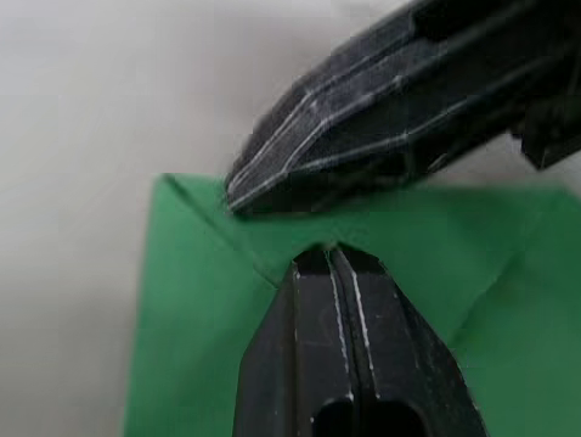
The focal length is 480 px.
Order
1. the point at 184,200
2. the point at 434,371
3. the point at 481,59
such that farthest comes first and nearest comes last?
the point at 184,200
the point at 481,59
the point at 434,371

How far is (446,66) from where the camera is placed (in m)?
0.088

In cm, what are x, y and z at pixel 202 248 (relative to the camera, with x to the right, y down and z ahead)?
(-2.0, 0.7, 10.7)

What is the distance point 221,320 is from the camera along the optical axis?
94mm

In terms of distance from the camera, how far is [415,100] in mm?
88

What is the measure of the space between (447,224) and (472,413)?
0.059 meters

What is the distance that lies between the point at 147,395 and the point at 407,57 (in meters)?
0.079

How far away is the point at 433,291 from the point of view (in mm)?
100

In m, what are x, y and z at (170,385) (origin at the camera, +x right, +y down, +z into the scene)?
(-0.022, 0.031, 0.088)

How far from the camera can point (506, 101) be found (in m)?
0.089

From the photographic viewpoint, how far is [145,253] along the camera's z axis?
10.7 centimetres

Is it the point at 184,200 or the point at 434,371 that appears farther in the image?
the point at 184,200

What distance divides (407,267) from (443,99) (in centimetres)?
3.6

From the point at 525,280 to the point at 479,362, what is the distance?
25mm

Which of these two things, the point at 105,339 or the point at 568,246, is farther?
the point at 568,246

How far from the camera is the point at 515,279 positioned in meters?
0.107

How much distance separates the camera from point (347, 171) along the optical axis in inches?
3.77

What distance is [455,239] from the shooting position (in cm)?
11.0

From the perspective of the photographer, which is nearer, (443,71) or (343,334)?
(343,334)

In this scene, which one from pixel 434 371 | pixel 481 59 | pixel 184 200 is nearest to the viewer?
pixel 434 371

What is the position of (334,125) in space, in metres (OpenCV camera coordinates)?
(0.008, -0.017, 0.090)

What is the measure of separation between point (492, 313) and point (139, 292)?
75 millimetres
